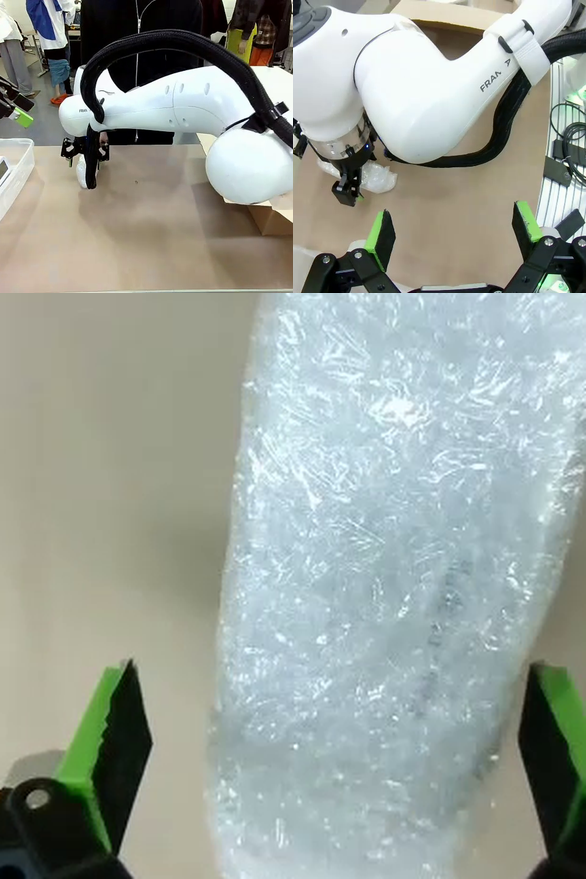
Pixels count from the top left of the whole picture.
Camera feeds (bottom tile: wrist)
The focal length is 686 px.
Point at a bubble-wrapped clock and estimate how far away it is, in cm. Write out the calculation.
Pixel: (420, 487)
Edges: (241, 440), (576, 505)
Size in pixels = √((576 − 241)² + (505 − 440)²) = 341 px
True size ≈ 5.2 cm
Depth = focal length × true size ÷ size in pixels = 686 × 5.2 ÷ 341 = 10.5 cm
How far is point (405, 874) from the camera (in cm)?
12.0
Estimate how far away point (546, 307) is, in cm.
8.6
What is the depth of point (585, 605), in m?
0.17
